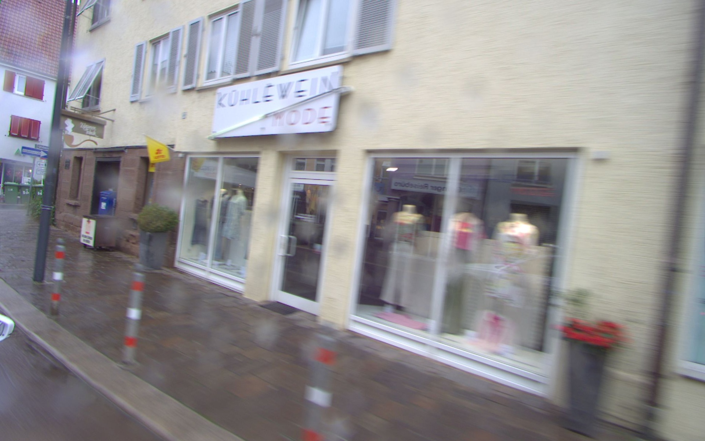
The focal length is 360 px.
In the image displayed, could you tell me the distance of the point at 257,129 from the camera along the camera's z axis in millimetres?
5998

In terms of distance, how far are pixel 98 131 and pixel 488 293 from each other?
10.7m

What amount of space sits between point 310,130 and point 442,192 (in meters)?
3.44

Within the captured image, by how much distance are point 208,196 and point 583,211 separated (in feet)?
24.1

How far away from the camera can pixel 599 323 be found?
3.20m

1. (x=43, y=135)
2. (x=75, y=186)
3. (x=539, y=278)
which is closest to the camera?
(x=539, y=278)

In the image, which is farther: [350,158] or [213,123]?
[213,123]

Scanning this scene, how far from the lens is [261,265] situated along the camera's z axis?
5989mm

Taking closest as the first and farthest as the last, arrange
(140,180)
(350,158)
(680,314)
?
(680,314) → (350,158) → (140,180)

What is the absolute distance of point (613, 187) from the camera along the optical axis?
3.28 metres

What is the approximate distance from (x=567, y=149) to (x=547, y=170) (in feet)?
4.13

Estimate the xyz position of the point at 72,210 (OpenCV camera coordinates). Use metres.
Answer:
(-9.07, -0.61, 11.66)

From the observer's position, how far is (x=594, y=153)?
3.37 meters

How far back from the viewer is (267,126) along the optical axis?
5850 mm

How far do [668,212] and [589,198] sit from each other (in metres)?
0.58

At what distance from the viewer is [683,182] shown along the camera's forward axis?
2813 millimetres

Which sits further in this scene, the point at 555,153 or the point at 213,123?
the point at 213,123

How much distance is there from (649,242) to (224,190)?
7.26m

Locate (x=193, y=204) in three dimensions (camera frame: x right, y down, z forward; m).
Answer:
(-3.54, -0.55, 8.00)

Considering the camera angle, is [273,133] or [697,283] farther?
[273,133]

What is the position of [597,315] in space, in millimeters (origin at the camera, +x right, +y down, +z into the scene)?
(2209, 739, 3293)

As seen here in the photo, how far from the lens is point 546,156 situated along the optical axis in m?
3.68

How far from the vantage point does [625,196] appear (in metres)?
3.22
